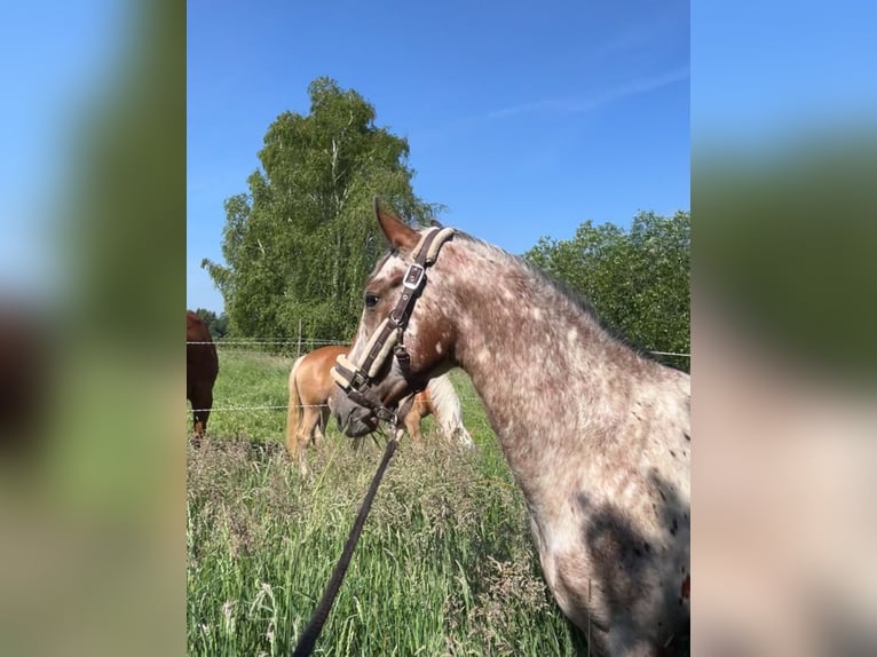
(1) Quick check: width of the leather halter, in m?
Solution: 0.20
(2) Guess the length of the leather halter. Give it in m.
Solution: 0.56
